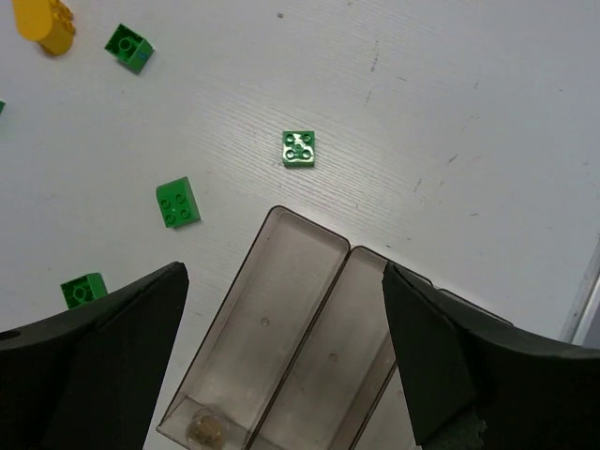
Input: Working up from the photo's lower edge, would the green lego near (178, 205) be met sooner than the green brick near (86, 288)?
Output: No.
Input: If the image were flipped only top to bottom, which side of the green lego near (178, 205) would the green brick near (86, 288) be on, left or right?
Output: Left.
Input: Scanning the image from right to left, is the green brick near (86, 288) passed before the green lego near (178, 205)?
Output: No.
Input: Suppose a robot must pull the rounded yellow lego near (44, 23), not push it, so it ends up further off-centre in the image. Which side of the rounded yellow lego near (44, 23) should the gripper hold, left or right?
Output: Left.
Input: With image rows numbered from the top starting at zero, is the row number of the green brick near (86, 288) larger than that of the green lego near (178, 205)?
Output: Yes.
